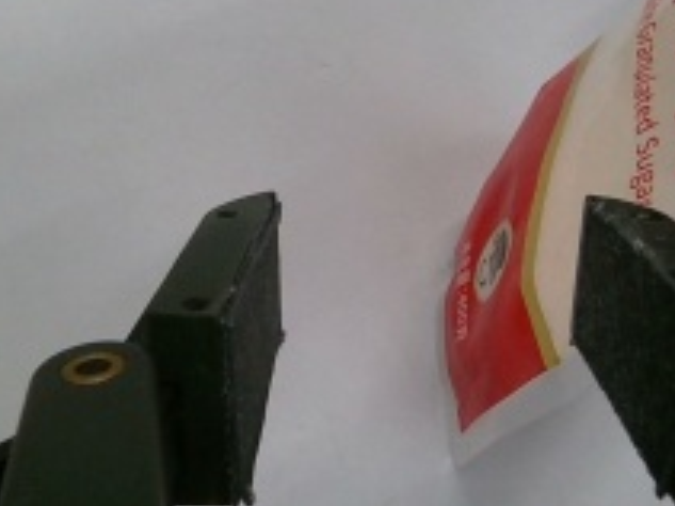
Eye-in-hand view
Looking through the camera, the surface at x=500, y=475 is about 7.5 in away.
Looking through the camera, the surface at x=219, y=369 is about 3.1 in away.
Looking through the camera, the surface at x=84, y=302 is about 7.4 in away.
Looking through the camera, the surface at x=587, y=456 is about 7.9 in away.
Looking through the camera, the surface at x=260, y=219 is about 4.0 in away.
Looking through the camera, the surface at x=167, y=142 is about 8.6 in away.
